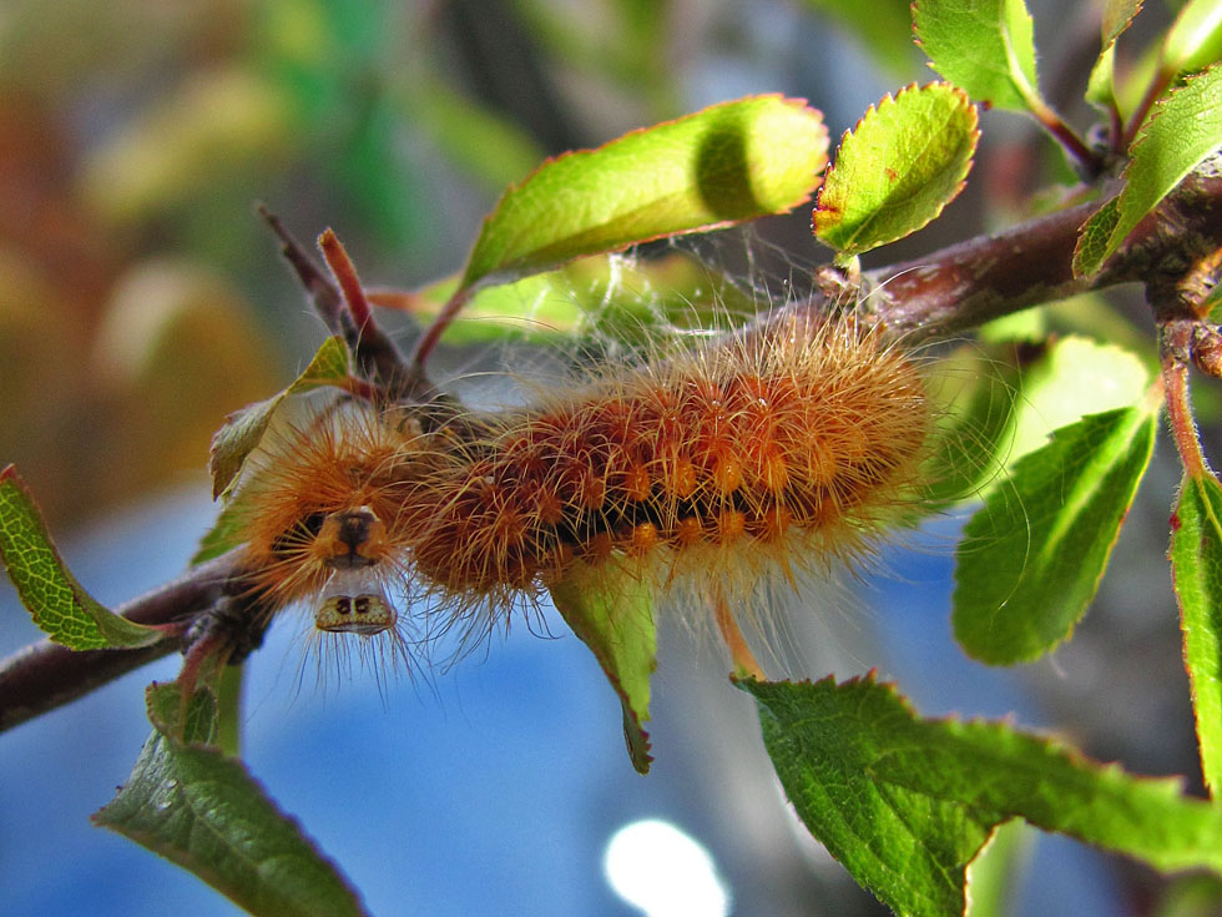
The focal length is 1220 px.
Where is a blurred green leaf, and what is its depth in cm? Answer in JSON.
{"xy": [655, 186], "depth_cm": 6.2}
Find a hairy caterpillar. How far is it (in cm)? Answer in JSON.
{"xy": [595, 485], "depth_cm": 6.0}
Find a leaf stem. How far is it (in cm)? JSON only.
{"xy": [1182, 413], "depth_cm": 5.6}
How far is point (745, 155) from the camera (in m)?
0.06
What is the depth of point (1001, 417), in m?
0.07
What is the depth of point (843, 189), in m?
0.06
